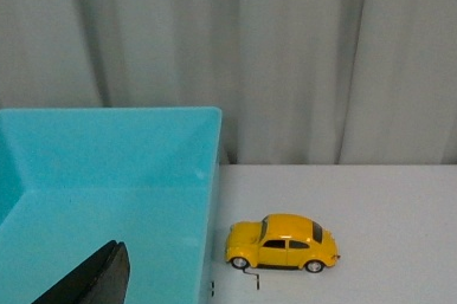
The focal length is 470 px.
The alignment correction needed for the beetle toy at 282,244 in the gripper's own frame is 4 millimetres right and 224 millimetres down.
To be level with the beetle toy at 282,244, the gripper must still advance 251 millimetres.
